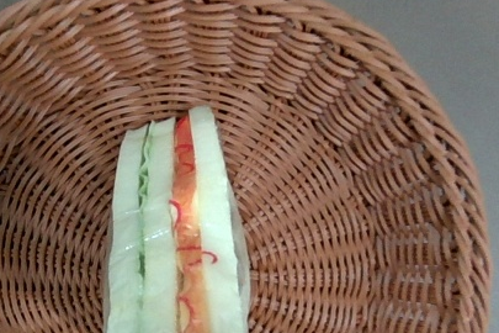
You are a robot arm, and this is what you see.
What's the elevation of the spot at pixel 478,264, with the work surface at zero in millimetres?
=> 57 millimetres
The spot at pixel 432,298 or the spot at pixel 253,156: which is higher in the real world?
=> the spot at pixel 432,298
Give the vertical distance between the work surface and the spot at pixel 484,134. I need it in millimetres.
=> 0 millimetres
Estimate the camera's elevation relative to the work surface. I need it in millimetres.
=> 269 millimetres
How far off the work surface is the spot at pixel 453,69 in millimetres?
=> 0 millimetres
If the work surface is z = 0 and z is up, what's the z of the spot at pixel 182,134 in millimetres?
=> 47 millimetres
